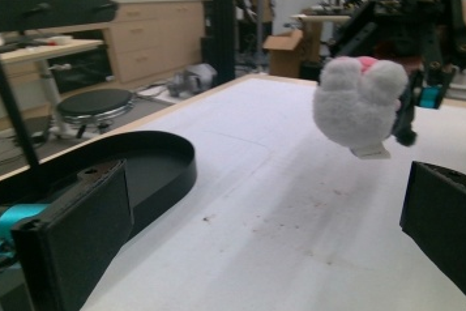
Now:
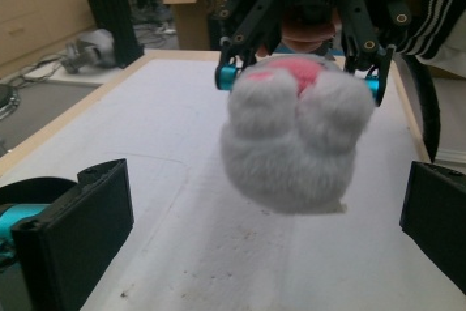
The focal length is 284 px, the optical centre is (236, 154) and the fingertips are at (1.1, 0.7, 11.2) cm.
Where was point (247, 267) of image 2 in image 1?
[314, 225]
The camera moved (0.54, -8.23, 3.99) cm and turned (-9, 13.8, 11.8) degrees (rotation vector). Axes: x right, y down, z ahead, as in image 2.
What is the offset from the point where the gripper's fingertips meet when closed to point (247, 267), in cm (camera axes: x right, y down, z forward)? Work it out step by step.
Match in image 1: (314, 225)
Lens distortion: small
Without the rotation = (314, 225) rotated by (9, -13.8, -11.8) degrees = (251, 168)
Disparity in y = 168 - 267 = -99 px
Pixels from centre = 168 - 154 = 14 px
Depth = (focal length * move down - pixels from centre * move ahead) / disparity = (284 * (-8.23) - 14 * 3.99) / (-99) = (-2337.32 - 55.86) / (-99) = -2393.18 / (-99) = 24.2 cm
Right of the camera = (x - centre x) * depth / focal length = (247 - 236) * 24.2 / 284 = 0.9 cm
Down from the camera = (y - centre y) * depth / focal length = (267 - 154) * 24.2 / 284 = 9.6 cm
From the fingertips = (right, down, depth) - fingertips = (0.9, 9.6, 24.2) - (1.1, 0.7, 11.2) = (-0.2, 8.9, 13.0) cm
Between the fingers? no
